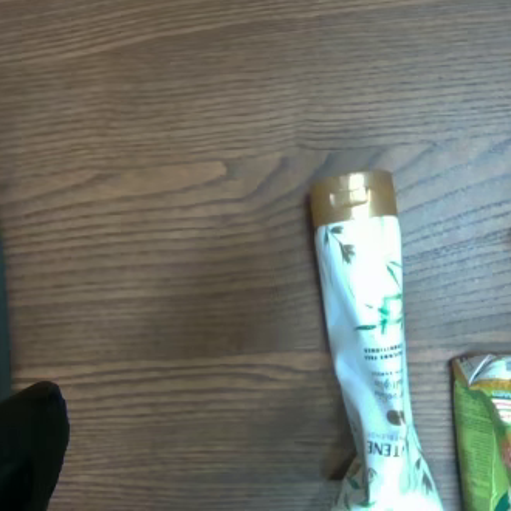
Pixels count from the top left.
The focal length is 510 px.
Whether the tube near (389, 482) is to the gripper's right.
Yes.
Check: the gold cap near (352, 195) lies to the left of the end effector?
No.
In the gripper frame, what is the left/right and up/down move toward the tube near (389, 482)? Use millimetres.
35 mm right; 147 mm down.
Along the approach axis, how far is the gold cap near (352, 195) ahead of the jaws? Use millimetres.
About 179 mm.
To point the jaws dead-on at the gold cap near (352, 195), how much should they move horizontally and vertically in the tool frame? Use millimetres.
17 mm right; 27 mm down.
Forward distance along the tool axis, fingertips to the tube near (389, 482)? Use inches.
About 3.9 in.
